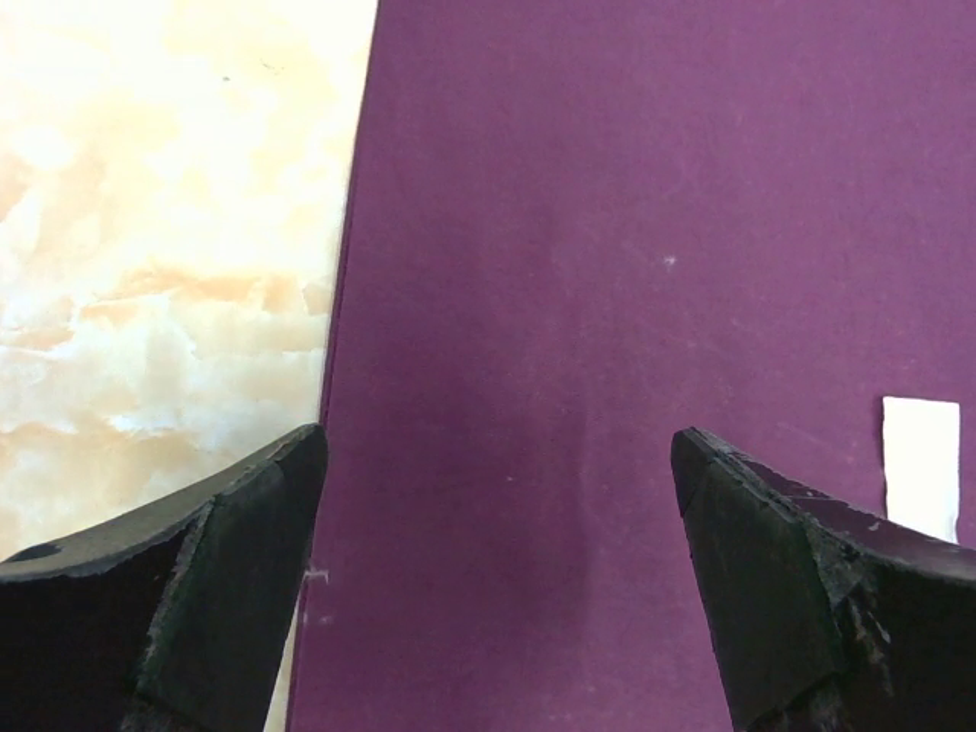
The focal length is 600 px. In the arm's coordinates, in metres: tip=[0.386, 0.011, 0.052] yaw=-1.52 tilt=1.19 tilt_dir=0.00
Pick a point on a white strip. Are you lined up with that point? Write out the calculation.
White strip: at (920, 427)
Going straight down, the gripper lands at: (487, 462)
Offset right in the picture: about 0.147 m
Offset up in the picture: about 0.015 m
Picture right, in the arm's axes = (cos(yaw), sin(yaw)) = (cos(-1.52), sin(-1.52)) = (0.051, -0.999)
Picture up, in the arm's axes = (-sin(yaw), cos(yaw)) = (0.999, 0.051)
Move = offset right * picture right + offset up * picture up = 0.147 * (0.051, -0.999) + 0.015 * (0.999, 0.051) = (0.022, -0.146) m
New position = tip + move = (0.386, 0.011) + (0.022, -0.146) = (0.408, -0.135) m
Distance to move = sqrt(0.022^2 + (-0.146)^2) = 0.148 m
Lined up (within 0.02 m)? 0.148 >= 0.02, so no
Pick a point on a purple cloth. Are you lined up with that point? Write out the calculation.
Purple cloth: at (642, 220)
Going straight down, the gripper lands at: (487, 462)
Offset right in the picture: about 0.053 m
Offset up in the picture: about 0.084 m
Picture right, in the arm's axes = (cos(yaw), sin(yaw)) = (cos(-1.52), sin(-1.52)) = (0.051, -0.999)
Picture up, in the arm's axes = (-sin(yaw), cos(yaw)) = (0.999, 0.051)
Move = offset right * picture right + offset up * picture up = 0.053 * (0.051, -0.999) + 0.084 * (0.999, 0.051) = (0.087, -0.049) m
New position = tip + move = (0.386, 0.011) + (0.087, -0.049) = (0.473, -0.038) m
Distance to move = sqrt(0.087^2 + (-0.049)^2) = 0.100 m
Lined up (within 0.02 m)? 0.100 >= 0.02, so no
